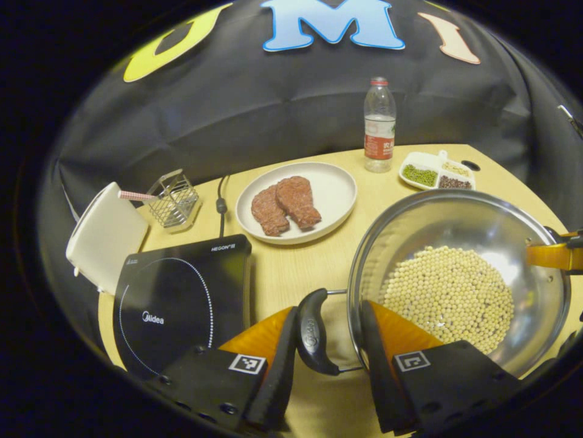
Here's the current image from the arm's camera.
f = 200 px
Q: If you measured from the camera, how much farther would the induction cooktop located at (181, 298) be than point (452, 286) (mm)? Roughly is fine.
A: 39 millimeters.
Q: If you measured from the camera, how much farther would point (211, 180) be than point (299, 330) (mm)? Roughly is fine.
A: 410 millimeters.
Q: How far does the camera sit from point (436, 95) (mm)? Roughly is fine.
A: 304 millimeters.
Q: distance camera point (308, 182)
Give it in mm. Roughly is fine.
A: 371 millimeters.
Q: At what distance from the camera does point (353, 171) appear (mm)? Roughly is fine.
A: 390 millimeters.
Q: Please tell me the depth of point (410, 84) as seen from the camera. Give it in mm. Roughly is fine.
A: 299 millimeters.
